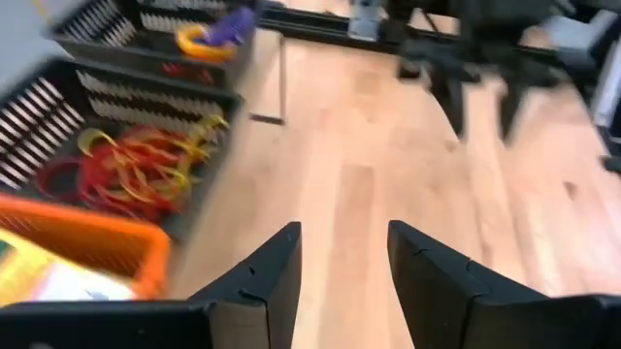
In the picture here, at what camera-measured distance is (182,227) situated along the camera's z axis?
0.184m

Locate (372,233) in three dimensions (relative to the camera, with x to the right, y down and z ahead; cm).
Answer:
(7.4, 7.0, 39.4)

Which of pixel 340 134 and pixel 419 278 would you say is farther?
pixel 340 134

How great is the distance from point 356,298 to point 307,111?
29.2 cm

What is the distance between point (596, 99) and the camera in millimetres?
569

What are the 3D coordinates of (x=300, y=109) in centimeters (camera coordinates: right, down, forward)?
(-2.0, -11.0, 50.5)

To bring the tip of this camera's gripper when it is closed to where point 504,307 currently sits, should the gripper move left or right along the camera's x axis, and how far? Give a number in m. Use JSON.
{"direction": "right", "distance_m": 0.020}

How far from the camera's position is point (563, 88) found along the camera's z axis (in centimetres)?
59.8

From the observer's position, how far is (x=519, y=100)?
0.317 meters

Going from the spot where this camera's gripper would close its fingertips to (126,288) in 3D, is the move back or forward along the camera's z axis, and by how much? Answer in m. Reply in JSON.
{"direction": "forward", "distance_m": 0.040}

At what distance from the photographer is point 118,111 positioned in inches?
10.12

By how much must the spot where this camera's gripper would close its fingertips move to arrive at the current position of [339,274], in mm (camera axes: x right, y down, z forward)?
(20, 93, 254)

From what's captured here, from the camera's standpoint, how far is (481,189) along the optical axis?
44.5cm

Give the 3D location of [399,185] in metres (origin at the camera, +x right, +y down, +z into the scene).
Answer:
(0.120, 0.011, 0.437)

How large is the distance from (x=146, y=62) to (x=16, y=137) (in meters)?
0.101

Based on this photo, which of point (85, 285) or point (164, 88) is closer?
point (85, 285)

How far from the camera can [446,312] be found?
0.219 feet

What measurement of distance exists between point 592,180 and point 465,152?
0.644ft

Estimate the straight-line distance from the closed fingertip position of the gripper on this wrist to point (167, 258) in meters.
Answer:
0.104

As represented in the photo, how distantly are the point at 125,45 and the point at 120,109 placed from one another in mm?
104

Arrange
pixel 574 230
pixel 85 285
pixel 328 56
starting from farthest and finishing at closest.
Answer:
1. pixel 328 56
2. pixel 574 230
3. pixel 85 285

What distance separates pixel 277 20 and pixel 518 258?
22.43 inches

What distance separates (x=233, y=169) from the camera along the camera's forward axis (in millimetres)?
431

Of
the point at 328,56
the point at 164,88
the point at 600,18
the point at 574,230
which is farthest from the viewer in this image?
the point at 600,18

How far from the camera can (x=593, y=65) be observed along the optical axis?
58.4 cm

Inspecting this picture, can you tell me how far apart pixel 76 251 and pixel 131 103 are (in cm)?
12.4

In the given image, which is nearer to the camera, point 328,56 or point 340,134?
point 340,134
